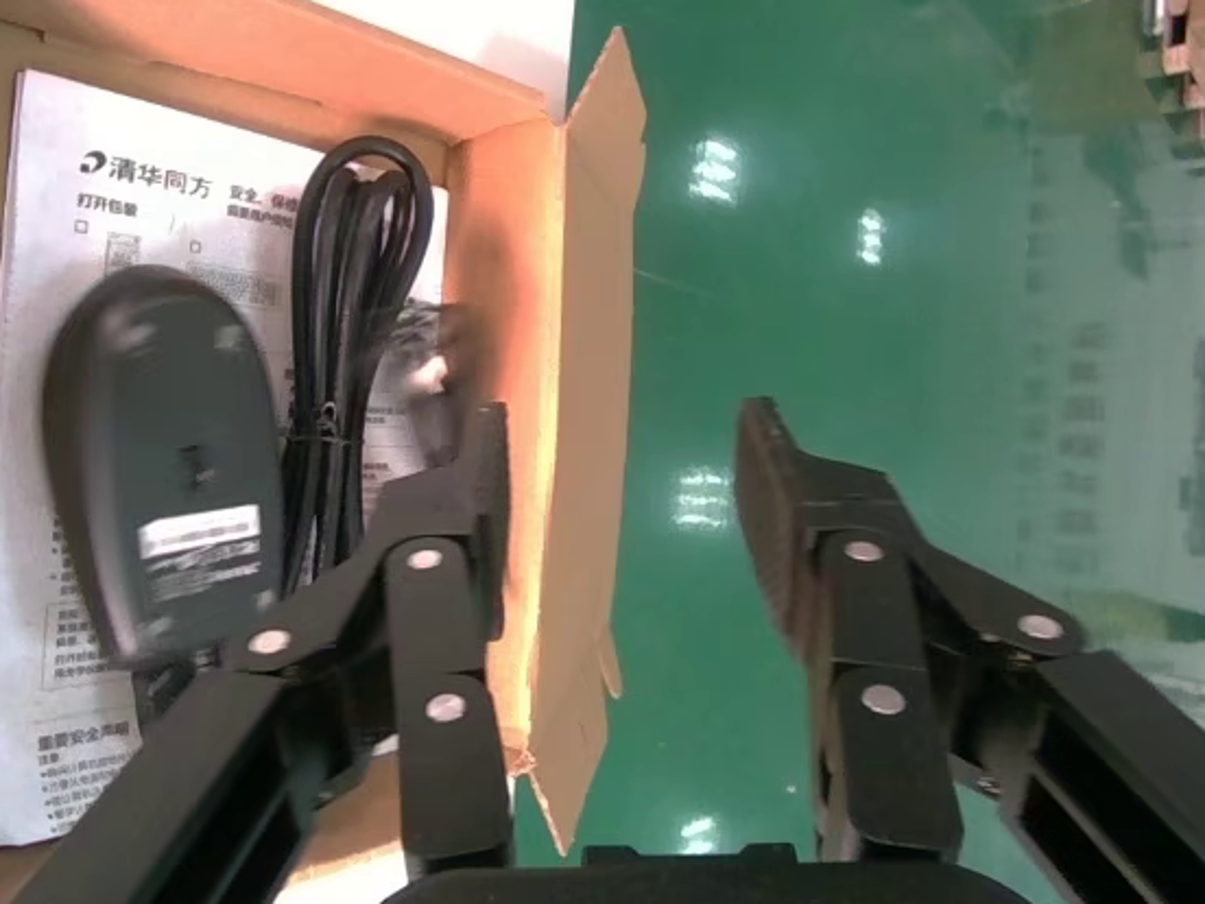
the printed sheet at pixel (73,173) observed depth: 10 in
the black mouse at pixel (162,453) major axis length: 4 in
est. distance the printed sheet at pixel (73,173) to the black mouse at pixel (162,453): 3 in
